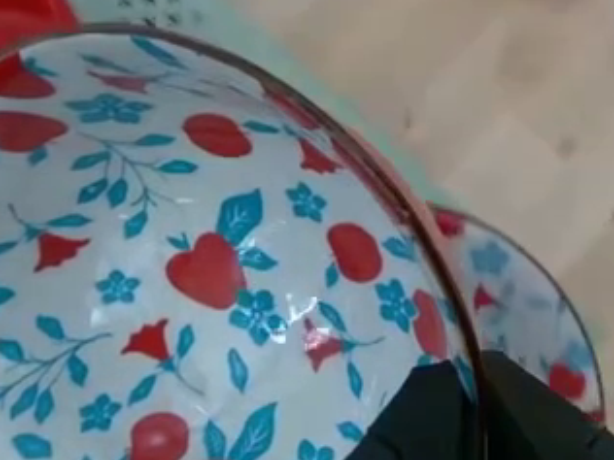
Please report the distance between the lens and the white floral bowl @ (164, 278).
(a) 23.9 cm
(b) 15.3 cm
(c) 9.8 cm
(b) 15.3 cm
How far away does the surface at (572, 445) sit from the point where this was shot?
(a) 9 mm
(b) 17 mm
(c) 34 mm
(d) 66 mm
(d) 66 mm
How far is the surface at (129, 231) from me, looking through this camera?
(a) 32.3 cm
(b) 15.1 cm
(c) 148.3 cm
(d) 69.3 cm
(b) 15.1 cm
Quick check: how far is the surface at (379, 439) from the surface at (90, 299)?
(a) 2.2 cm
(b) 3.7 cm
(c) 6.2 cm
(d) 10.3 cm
(d) 10.3 cm
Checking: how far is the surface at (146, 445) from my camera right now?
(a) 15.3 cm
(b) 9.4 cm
(a) 15.3 cm
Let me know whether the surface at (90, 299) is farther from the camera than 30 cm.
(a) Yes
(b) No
(b) No
